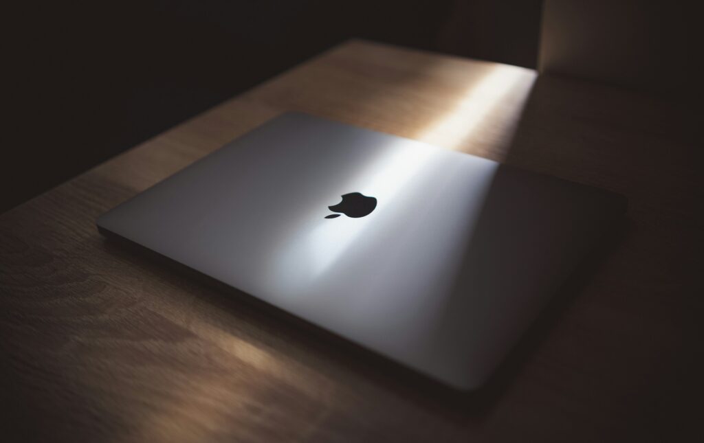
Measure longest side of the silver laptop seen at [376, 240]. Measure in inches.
Probably 12.2 inches.
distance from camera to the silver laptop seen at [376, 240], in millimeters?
525 millimeters.
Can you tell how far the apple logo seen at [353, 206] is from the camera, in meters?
0.561 meters, roughly.
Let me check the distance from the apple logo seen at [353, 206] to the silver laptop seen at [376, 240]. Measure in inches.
~1.8 inches
